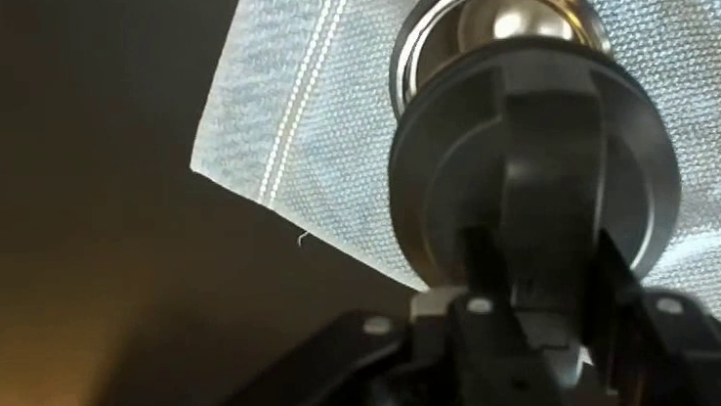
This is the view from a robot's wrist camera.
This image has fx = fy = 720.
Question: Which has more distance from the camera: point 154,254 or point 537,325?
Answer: point 154,254

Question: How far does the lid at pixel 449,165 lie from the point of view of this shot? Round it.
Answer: about 17 cm

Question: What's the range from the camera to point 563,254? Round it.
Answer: about 15 cm

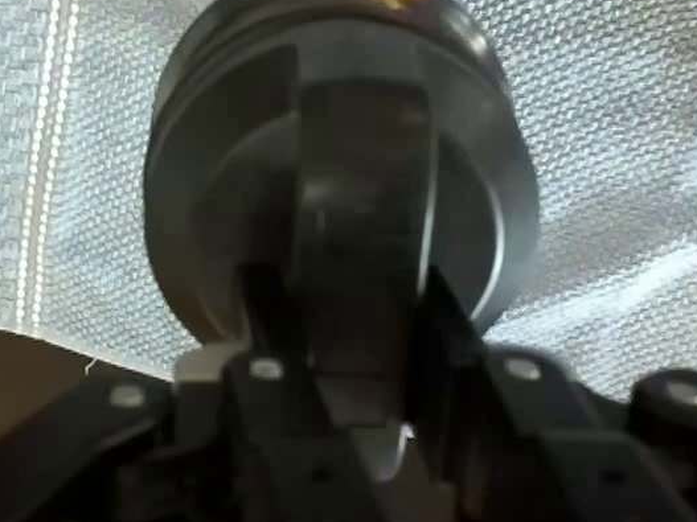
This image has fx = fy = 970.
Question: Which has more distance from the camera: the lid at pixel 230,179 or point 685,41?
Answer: point 685,41

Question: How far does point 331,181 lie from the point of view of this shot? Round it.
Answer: about 15 cm

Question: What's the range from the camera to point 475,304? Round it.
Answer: about 18 cm

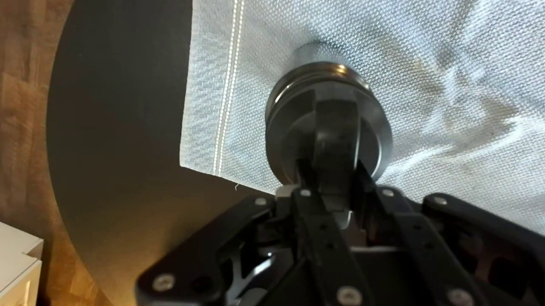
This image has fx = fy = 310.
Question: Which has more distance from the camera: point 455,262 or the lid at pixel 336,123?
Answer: the lid at pixel 336,123

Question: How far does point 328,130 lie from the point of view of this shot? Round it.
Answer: about 15 cm

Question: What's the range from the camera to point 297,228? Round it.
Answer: about 10 cm

